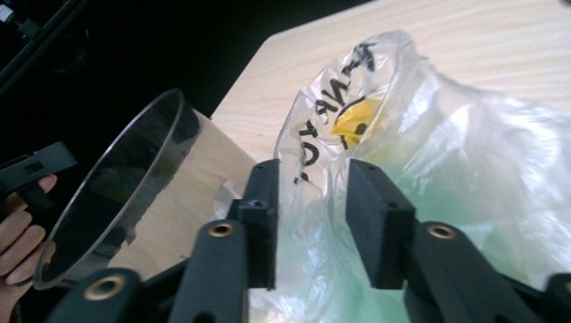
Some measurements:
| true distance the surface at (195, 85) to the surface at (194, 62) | 3.4 inches |
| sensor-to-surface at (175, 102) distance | 9.7 inches |
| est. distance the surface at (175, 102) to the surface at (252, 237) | 8.0 inches |
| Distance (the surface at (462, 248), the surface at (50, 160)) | 13.1 inches |
